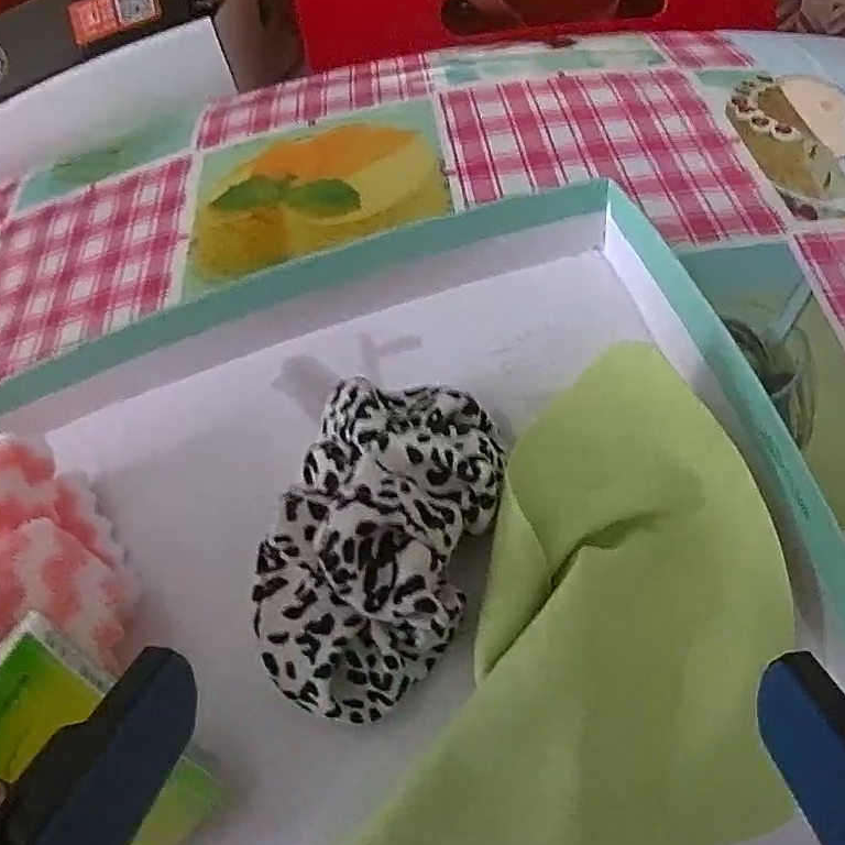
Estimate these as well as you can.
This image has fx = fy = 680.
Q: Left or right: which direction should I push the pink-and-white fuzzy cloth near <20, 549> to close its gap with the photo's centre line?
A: right
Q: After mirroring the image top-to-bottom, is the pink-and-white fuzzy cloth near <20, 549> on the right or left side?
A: left
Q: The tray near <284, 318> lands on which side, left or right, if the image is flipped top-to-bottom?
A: left
